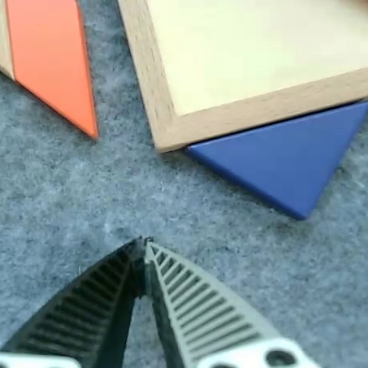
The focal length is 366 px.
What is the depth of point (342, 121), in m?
0.124
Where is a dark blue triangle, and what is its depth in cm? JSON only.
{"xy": [280, 158], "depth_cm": 12.4}
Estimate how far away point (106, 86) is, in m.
0.136
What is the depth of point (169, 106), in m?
0.127
